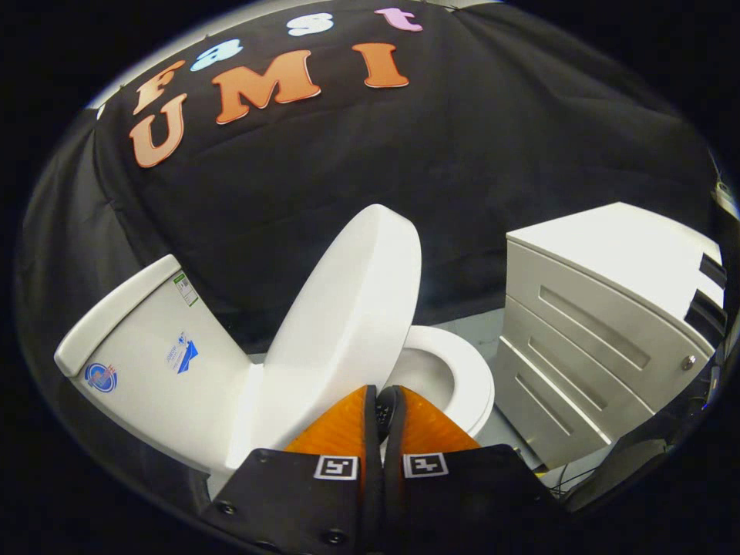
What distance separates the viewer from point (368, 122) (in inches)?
30.35

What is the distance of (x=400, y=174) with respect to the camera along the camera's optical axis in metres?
0.890

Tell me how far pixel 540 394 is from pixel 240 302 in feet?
4.160

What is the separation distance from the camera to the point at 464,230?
1026 mm

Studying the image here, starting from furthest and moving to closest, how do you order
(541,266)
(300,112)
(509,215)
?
(509,215) → (300,112) → (541,266)

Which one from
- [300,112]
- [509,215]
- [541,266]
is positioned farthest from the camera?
[509,215]

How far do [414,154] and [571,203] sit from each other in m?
0.781

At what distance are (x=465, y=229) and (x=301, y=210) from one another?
702 millimetres

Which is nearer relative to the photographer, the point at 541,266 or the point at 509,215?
the point at 541,266

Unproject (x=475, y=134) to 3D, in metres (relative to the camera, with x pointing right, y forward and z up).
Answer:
(0.441, 0.815, 0.705)

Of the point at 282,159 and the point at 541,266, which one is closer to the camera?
the point at 541,266

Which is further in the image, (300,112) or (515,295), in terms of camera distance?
(300,112)

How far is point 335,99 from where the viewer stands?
70.0 centimetres

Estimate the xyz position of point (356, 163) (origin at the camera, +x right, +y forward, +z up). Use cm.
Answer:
(-5.6, 85.4, 49.7)

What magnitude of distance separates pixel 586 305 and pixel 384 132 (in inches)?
36.09

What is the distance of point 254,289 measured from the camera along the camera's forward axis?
1094mm

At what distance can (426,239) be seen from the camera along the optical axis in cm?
103.6

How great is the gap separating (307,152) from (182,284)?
68.4cm

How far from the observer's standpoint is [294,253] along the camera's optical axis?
3.323 feet

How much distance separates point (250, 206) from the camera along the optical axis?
0.889 metres

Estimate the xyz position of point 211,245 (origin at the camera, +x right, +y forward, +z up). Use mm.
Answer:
(-724, 957, 170)

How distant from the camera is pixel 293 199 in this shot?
0.898m

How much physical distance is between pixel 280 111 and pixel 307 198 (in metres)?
0.450
